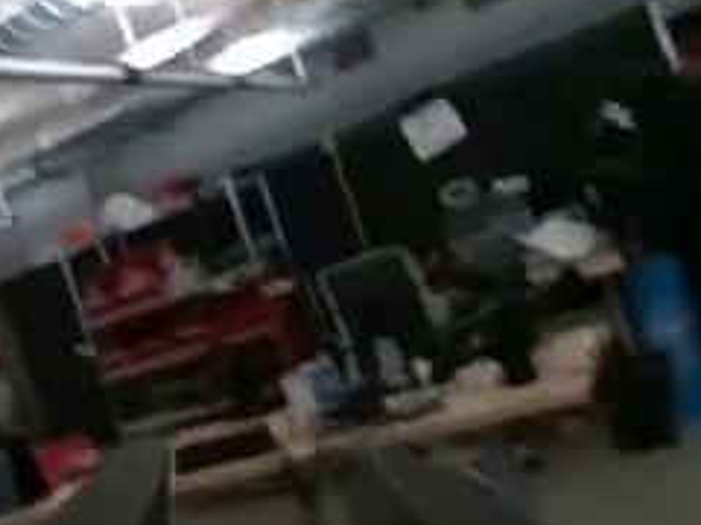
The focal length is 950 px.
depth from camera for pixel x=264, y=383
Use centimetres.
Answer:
288.0cm
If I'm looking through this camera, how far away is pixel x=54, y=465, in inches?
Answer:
105.6in
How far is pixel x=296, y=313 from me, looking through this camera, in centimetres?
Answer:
497.4cm
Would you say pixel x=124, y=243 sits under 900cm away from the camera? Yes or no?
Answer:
yes
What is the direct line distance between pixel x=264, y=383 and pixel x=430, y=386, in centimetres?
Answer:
92.1cm
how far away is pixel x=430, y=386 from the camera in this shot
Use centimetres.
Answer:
207.3cm
